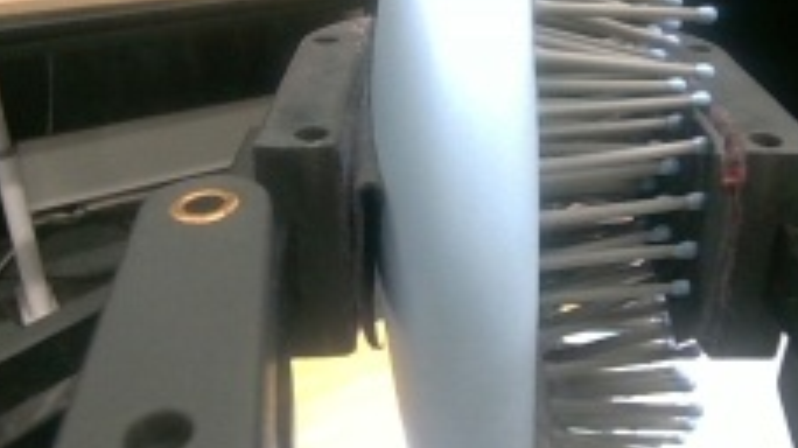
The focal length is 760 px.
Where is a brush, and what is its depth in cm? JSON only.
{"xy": [467, 229], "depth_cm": 7.9}
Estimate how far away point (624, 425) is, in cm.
9.8
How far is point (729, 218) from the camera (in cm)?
8.6
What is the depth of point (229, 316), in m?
0.062
